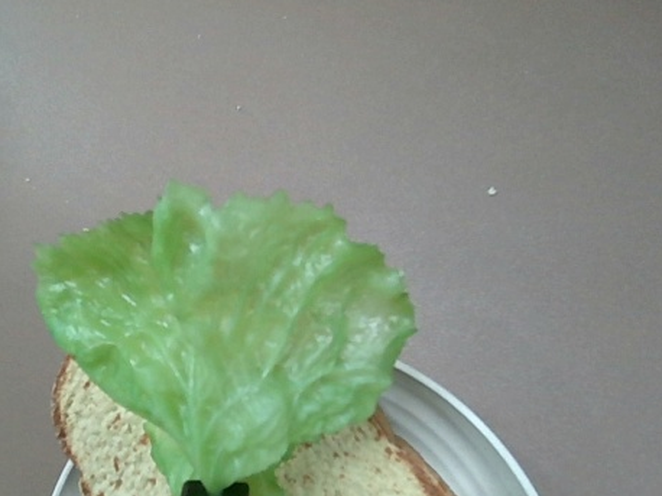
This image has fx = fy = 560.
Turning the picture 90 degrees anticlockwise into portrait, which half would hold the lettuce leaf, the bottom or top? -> Bottom.
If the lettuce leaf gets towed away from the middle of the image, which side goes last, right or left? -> Right.
